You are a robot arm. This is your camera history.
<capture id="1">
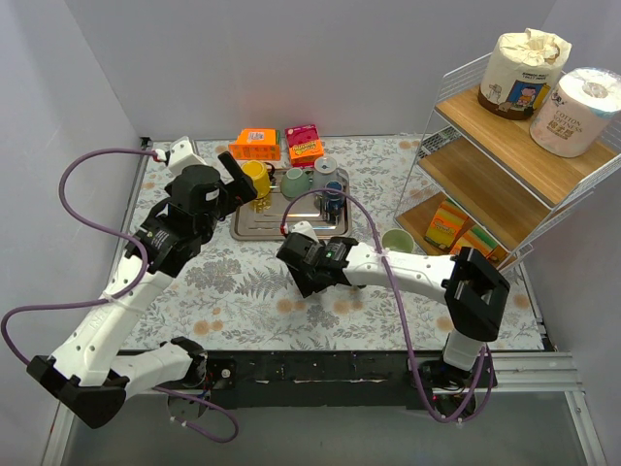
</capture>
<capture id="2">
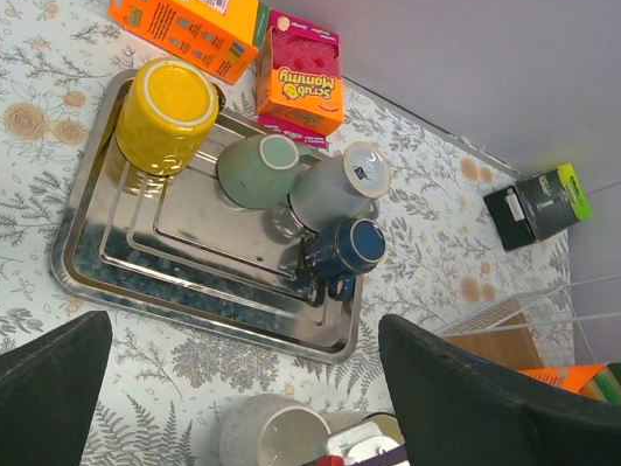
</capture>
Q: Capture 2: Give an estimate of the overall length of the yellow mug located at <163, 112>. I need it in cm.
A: 11.6 cm
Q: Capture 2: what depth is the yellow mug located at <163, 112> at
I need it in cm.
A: 41.4 cm
